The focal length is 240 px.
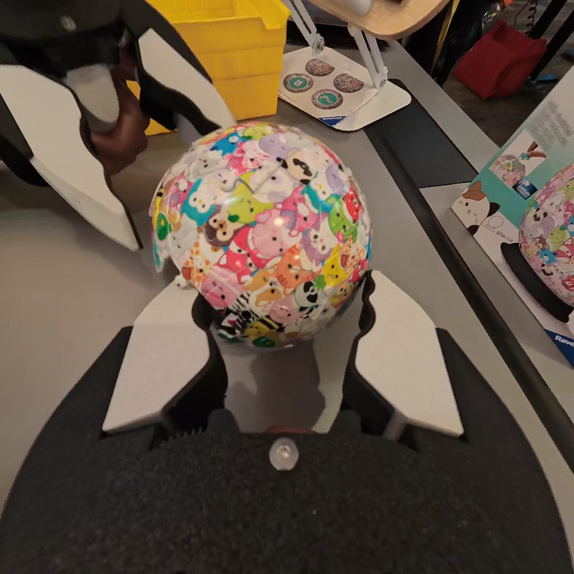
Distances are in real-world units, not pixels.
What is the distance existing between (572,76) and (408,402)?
26.3 cm

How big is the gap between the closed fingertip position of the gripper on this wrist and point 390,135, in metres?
0.317

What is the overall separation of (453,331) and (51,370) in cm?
32.2

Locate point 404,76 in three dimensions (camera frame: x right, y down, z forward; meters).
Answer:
(0.205, -0.368, 0.421)

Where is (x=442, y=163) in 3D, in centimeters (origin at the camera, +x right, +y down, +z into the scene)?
(20.4, -16.2, 31.7)

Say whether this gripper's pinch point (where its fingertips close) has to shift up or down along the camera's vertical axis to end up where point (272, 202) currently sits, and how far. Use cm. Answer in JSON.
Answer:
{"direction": "up", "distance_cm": 2.1}

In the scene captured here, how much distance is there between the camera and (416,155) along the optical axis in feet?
1.056

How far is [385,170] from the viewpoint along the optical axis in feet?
0.999

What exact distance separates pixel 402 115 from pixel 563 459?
0.427 metres

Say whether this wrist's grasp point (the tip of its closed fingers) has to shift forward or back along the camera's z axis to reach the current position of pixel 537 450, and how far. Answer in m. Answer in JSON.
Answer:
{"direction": "forward", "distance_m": 0.030}

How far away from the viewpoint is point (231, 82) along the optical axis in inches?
11.28

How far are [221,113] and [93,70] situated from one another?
72 millimetres

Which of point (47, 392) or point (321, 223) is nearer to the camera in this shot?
point (321, 223)

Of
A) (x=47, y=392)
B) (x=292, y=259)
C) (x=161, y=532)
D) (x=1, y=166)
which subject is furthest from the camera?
(x=1, y=166)

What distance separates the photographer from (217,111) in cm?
15.9

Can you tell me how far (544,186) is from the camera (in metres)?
0.195

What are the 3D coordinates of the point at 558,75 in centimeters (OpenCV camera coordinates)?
(223.8, -174.3, 198.5)

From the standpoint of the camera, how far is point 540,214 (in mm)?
201

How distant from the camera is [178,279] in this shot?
10.3cm

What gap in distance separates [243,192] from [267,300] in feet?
0.136

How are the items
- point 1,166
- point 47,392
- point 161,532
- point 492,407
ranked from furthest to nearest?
point 1,166, point 47,392, point 492,407, point 161,532

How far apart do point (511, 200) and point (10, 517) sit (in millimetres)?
331

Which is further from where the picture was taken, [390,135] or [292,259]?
[390,135]

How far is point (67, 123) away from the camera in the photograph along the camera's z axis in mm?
116

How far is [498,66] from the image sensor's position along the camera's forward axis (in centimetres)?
164.0

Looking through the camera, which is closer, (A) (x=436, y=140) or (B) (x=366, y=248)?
(B) (x=366, y=248)

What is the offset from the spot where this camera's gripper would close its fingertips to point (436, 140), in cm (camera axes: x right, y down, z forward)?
(21.2, -19.7, 19.8)
